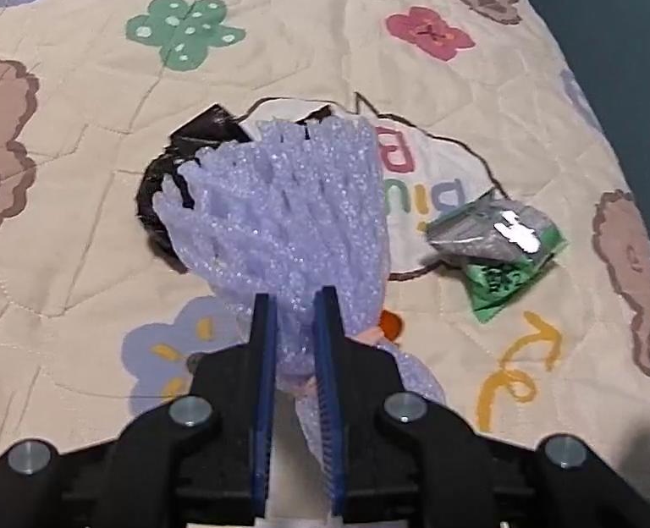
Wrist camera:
Between pixel column 592, row 316 and pixel column 598, row 427, the lens is nearest to pixel column 598, row 427.
The z-distance from the camera to pixel column 71, row 228 is 10.7 inches.
Between pixel column 403, row 294 and pixel column 405, row 76, the object deeper in the scene is pixel column 405, row 76.
The estimated depth of pixel column 394, row 181 from the camera is 13.4 inches.
The z-distance from the camera to pixel column 479, row 323 is 11.8 inches.
